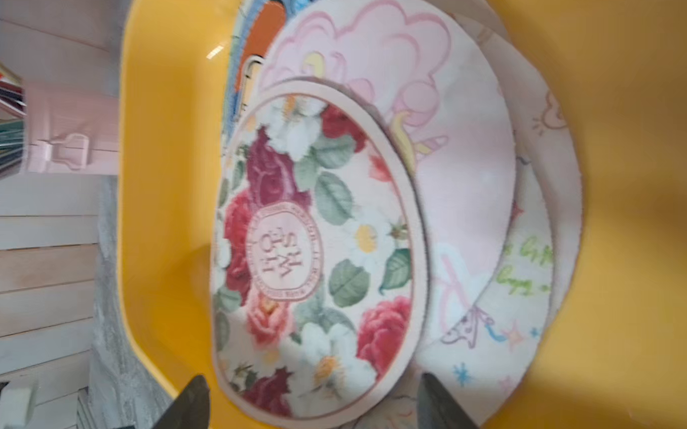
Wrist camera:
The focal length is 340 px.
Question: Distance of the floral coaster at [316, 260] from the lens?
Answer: 18.6 cm

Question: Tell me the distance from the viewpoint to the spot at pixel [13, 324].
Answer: 50.0 cm

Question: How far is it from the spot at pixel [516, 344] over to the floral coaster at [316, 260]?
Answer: 9.7 cm

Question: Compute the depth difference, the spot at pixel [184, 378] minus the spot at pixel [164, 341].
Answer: -3.2 cm

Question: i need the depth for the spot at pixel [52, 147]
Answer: 31.8 cm

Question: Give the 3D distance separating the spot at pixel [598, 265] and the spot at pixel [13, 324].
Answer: 73.2 cm

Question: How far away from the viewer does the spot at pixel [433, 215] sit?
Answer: 15.0 cm

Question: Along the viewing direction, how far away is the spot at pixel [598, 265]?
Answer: 12.9 cm

